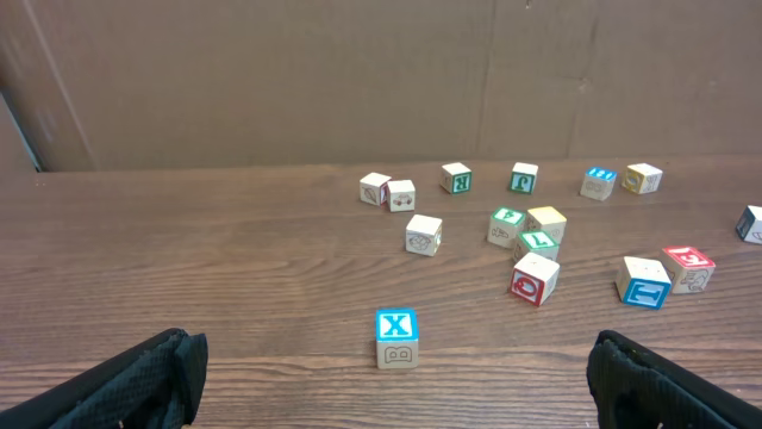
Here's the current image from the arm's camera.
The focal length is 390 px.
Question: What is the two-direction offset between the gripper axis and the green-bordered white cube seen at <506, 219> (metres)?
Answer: right by 0.128; down by 0.107

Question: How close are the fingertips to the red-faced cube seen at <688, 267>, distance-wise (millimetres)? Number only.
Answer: 355

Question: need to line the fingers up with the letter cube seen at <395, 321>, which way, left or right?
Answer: right

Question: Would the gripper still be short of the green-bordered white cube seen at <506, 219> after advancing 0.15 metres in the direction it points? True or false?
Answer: True

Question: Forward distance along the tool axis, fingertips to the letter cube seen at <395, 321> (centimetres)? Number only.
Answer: 14.7

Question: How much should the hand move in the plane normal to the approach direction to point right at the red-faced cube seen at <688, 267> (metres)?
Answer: right by 0.265; down by 0.114

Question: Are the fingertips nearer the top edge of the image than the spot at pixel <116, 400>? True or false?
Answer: True

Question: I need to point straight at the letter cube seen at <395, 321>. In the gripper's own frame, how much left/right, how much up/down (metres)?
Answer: right by 0.010; down by 0.120

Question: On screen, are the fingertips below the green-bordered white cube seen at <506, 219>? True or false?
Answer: True

